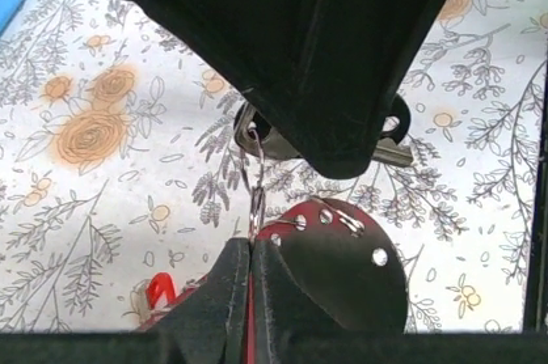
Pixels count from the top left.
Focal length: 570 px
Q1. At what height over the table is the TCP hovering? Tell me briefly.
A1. The fingertips are 0.093 m off the table.

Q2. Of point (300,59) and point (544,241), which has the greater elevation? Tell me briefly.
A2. Of point (300,59) and point (544,241), point (300,59) is higher.

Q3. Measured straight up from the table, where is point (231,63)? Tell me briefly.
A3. Measured up from the table, point (231,63) is at 0.139 m.

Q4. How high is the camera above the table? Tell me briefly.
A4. The lens's height over the table is 0.220 m.

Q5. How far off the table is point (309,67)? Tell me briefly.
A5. Point (309,67) is 0.132 m above the table.

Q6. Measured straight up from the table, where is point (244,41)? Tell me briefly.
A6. Point (244,41) is 0.142 m above the table.

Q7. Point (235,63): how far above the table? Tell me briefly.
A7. Measured up from the table, point (235,63) is at 0.138 m.

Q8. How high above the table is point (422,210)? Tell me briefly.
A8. Relative to the table, the height of point (422,210) is 0.000 m.

